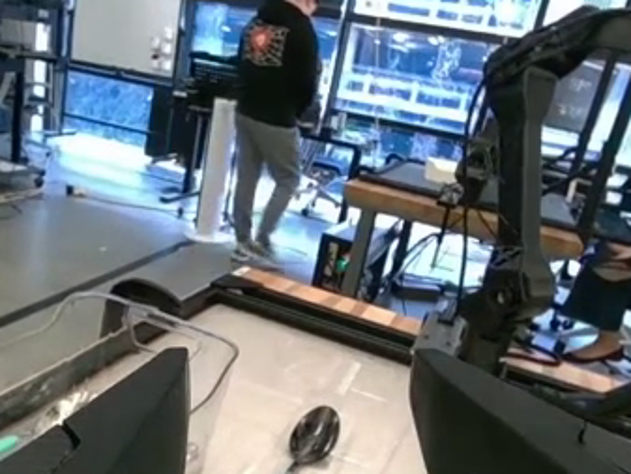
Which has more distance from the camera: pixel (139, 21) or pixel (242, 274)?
Farther: pixel (139, 21)
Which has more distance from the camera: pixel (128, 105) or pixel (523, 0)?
Farther: pixel (128, 105)
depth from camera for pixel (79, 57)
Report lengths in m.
That's 5.07 meters.
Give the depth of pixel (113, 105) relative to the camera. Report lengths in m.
5.14 meters, roughly.
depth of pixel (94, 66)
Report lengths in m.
About 5.04 meters from the camera.
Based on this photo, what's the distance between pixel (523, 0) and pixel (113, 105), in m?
It comes to 3.28 meters.
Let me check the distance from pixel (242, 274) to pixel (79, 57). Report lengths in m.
They're about 4.84 meters apart.
